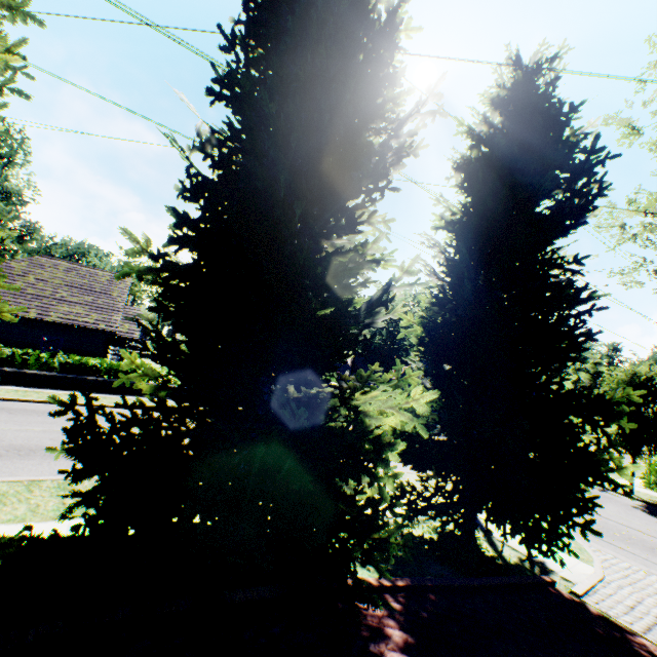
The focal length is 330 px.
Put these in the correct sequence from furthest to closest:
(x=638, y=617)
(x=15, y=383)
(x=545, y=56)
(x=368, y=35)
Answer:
(x=15, y=383) > (x=545, y=56) > (x=638, y=617) > (x=368, y=35)

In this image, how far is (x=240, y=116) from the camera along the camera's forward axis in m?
4.09

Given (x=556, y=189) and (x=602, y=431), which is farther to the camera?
(x=556, y=189)

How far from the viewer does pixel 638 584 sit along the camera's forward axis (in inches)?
291

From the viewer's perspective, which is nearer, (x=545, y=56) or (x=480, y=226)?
(x=480, y=226)

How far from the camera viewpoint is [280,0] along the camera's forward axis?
4.30 metres

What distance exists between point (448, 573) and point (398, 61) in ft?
29.9

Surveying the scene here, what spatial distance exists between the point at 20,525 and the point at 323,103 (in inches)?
329

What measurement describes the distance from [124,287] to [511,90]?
2580 cm

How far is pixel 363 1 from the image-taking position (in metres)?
4.77

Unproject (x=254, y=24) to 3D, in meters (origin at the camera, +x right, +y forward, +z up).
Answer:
(-1.14, 5.04, 4.67)

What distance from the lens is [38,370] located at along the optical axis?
1734cm

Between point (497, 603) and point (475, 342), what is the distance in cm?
462

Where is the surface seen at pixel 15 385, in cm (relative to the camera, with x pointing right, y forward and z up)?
(-1543, 1622, -281)

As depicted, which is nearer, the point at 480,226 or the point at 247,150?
the point at 247,150

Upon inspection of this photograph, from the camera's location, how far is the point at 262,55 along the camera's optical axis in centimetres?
540

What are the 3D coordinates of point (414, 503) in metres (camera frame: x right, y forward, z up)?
(1.70, 6.51, -3.47)

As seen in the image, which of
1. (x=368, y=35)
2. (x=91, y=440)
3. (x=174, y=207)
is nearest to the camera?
(x=91, y=440)

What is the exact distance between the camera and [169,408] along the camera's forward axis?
5.30 meters

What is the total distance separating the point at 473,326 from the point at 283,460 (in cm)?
585

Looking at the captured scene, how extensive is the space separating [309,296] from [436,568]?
5.56 m

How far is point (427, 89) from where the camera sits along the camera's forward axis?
16.0 ft

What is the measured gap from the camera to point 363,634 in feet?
11.9
